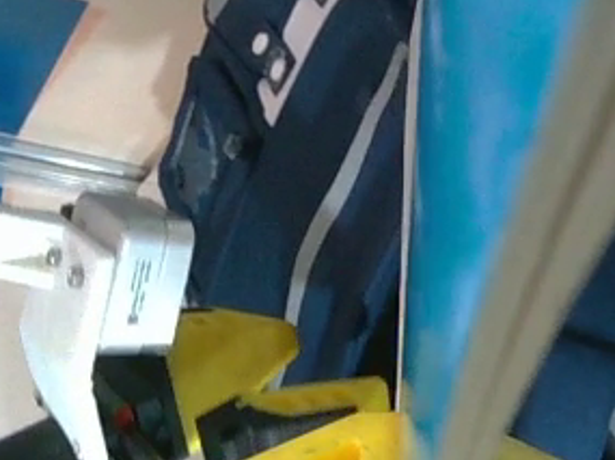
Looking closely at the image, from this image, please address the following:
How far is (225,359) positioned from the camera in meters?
0.33

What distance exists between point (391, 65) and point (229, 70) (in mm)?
210

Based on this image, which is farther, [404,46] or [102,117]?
[102,117]

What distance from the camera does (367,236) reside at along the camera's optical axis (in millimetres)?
363

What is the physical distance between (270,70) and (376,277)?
0.652 ft

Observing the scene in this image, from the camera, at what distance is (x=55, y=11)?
72.4 cm

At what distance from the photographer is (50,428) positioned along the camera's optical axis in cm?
28.6

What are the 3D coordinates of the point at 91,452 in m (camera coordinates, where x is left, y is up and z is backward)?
(0.064, -0.066, -0.269)

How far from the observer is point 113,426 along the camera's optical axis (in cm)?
27.6

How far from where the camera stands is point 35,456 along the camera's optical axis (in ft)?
0.91

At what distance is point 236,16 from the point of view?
1.839ft

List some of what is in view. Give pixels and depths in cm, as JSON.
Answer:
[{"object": "bag", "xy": [279, 109], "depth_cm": 48.4}]

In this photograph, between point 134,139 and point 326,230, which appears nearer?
point 326,230

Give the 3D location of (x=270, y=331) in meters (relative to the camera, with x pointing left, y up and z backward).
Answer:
(0.014, -0.041, -0.357)

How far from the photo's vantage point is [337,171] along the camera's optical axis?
39.9 centimetres

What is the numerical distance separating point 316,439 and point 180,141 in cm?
56.1

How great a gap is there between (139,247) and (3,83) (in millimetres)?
624

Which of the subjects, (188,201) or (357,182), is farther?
(188,201)
